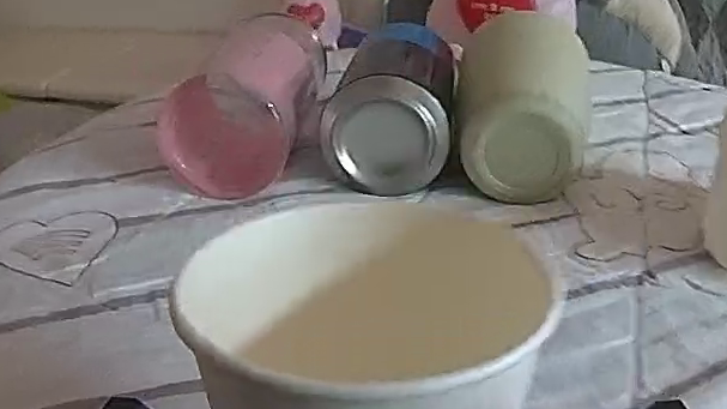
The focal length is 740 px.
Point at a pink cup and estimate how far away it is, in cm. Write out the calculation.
Location: (229, 125)
Opposite edges: (207, 66), (292, 149)
Size in pixels = sqrt((292 - 207)**2 + (149 - 66)**2) = 119 px
True size ~ 5.6 cm
Distance = focal length * true size / size in pixels = 740 * 5.6 / 119 = 34.8 cm
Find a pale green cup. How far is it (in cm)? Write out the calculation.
Location: (522, 70)
Opposite edges: (458, 107), (589, 107)
Size in pixels = 589 - 458 = 131 px
True size ~ 6.3 cm
Distance = focal length * true size / size in pixels = 740 * 6.3 / 131 = 35.6 cm
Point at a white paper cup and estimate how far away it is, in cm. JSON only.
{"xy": [362, 347], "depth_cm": 15.8}
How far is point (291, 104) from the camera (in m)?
0.358
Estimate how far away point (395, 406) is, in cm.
10.8
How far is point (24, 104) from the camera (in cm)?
124.1
